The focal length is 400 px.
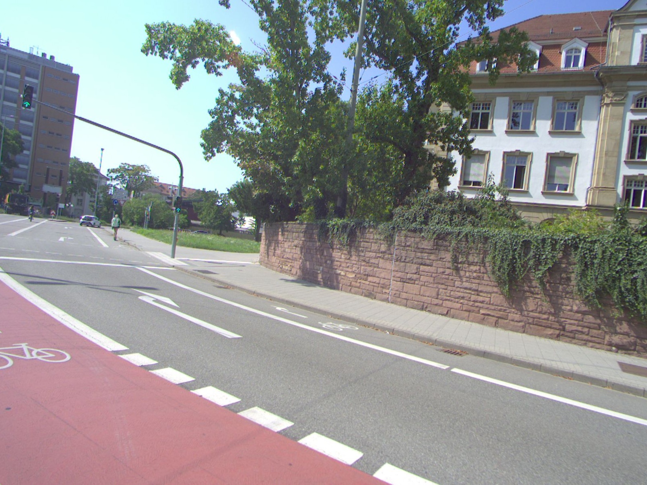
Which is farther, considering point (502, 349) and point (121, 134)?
point (121, 134)

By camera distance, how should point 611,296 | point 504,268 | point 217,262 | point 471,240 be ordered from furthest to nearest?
point 217,262
point 471,240
point 504,268
point 611,296

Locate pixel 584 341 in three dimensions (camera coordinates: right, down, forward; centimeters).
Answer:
(605, 221, 880)

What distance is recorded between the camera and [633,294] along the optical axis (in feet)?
26.9

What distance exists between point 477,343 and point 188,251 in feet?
73.9

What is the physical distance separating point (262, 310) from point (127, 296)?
284 centimetres

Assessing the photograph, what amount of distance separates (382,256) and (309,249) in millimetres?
4309

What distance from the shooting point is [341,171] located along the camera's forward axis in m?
15.9

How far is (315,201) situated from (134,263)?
7.72 m

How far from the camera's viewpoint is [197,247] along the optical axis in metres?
31.8

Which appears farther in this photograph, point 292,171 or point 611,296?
point 292,171

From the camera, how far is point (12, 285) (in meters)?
8.36

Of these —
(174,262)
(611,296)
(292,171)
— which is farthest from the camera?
(174,262)

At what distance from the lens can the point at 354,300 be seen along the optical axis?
12351 millimetres

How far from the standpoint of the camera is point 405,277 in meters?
12.2

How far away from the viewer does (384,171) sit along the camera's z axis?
2005 cm

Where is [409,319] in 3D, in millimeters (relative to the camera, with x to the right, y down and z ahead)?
(2174, 1878, 9941)

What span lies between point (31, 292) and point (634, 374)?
11245 millimetres

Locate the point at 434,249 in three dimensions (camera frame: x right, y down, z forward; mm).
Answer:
(3241, 203, 11491)

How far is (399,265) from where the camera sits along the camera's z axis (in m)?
12.4

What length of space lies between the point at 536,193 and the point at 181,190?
24.2 metres

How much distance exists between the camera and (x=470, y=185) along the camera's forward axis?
36.6m

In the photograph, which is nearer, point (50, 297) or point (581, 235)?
point (50, 297)
